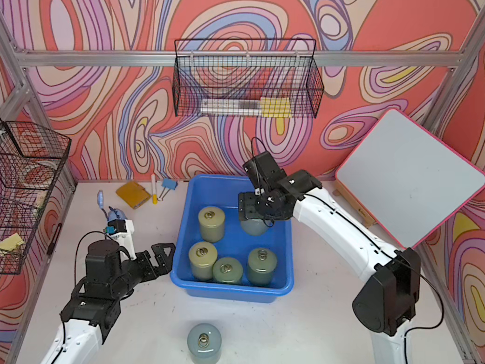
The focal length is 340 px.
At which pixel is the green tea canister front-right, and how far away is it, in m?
(262, 261), 0.914 m
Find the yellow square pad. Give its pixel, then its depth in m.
(133, 193), 1.180 m
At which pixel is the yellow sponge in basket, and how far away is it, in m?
(13, 241), 0.728 m
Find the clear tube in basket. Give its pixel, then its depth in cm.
(243, 106), 82.8 cm
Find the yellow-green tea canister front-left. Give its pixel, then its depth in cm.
(202, 255), 91.8 cm
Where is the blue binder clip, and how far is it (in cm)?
(167, 184), 120.9 cm
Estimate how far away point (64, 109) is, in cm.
103.6
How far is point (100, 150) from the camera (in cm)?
116.0
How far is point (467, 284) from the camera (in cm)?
92.5
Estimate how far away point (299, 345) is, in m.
0.867
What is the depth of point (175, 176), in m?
1.252
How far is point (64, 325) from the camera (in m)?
0.535
